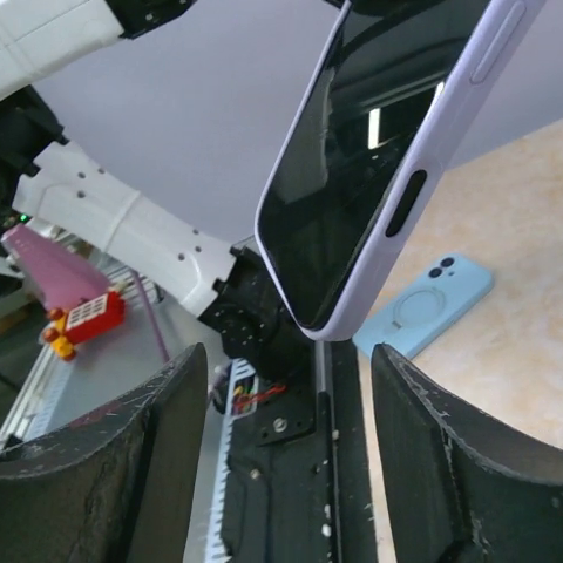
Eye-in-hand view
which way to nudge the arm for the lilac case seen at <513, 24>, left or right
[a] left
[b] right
b

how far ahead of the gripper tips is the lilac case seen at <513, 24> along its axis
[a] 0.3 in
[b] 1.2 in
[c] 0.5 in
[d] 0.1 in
b

